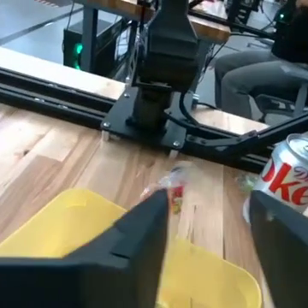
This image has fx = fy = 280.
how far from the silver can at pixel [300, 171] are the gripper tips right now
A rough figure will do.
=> around 21 centimeters
